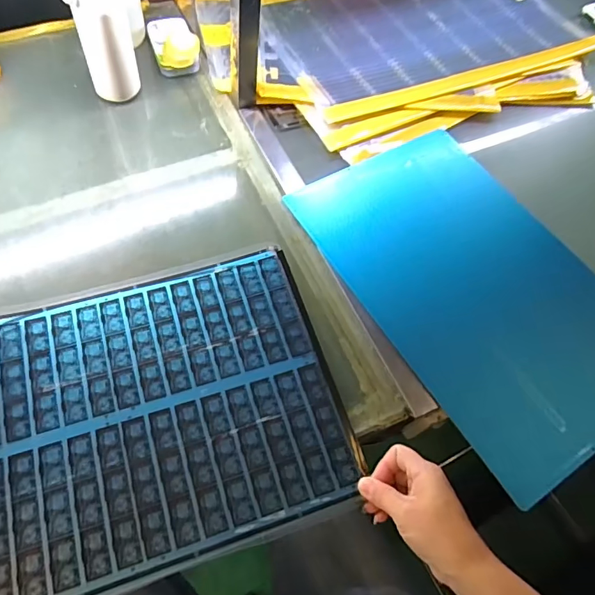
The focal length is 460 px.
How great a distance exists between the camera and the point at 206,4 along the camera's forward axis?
0.777 m

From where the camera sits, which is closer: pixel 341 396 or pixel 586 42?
pixel 341 396

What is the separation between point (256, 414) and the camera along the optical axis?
0.474 m

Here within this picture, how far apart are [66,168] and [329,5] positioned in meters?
0.531

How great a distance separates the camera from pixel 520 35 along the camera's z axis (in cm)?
77.8

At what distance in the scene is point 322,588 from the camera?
486 mm

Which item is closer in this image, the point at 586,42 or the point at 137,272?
the point at 137,272

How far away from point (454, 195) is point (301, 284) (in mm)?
261

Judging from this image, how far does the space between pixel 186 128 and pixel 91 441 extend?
0.440 meters

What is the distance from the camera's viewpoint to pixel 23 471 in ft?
1.362

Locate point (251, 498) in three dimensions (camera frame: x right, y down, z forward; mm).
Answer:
(-45, 193, 437)

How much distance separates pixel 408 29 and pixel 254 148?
1.240ft

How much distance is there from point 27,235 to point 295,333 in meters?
0.348

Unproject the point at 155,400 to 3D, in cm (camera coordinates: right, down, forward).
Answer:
(-14.8, 10.7, 46.4)

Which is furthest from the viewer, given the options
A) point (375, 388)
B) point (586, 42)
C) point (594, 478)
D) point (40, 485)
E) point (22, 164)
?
point (594, 478)

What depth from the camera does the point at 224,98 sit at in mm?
679

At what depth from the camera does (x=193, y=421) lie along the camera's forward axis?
1.512 ft

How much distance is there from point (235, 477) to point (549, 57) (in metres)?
0.812

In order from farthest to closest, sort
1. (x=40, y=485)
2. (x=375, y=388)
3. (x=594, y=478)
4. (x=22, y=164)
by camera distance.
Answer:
(x=594, y=478)
(x=22, y=164)
(x=375, y=388)
(x=40, y=485)

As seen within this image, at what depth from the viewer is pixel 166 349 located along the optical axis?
489 millimetres

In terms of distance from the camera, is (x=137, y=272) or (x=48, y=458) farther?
(x=137, y=272)

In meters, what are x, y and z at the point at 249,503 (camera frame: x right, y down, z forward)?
(-0.046, 0.197, 0.435)

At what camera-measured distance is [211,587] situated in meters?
1.059
